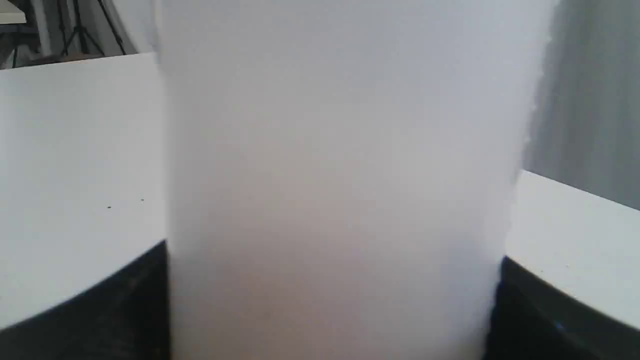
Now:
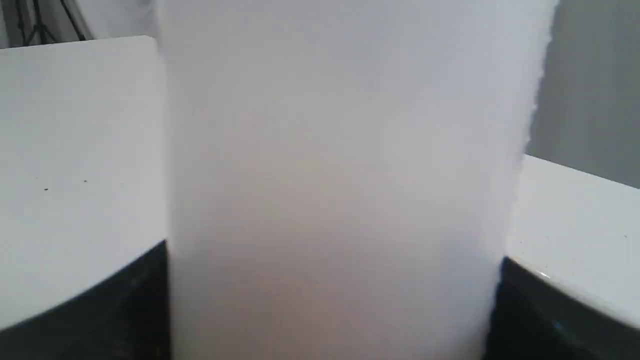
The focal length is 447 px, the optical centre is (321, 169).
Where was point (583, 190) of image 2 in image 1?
[605, 221]
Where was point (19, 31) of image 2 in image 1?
[60, 32]
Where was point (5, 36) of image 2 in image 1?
[47, 38]
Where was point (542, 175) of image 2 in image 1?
[565, 204]
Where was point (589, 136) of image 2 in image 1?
[618, 156]
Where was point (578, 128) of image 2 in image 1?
[607, 147]
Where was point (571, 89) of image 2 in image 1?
[601, 109]
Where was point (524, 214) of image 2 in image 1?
[545, 246]
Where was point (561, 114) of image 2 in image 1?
[590, 133]
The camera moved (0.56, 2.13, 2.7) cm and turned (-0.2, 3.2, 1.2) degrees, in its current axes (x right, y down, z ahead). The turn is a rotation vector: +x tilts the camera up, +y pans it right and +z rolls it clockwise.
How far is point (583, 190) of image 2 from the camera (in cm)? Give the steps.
Same point in image 1: (605, 221)
Lens distortion: small
Without the rotation = (605, 221) rotated by (0.2, -3.2, -1.2) degrees = (572, 212)
Disparity in y = 212 - 190 = 22 px
Pixels from centre = 212 - 169 = 43 px
Depth = (focal length * move down - pixels from centre * move ahead) / disparity = (447 * 2.13 - 43 * 2.7) / 22 = (952.11 - 116.1) / 22 = 836.01 / 22 = 38.0 cm
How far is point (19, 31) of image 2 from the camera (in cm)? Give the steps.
Same point in image 1: (60, 32)
Lens distortion: small
Without the rotation = (60, 32) rotated by (0.2, -3.2, -1.2) degrees = (22, 31)
Disparity in x = 22 - 19 = 3 px, too small to triangulate
Depth by eye ~ 235.5 cm
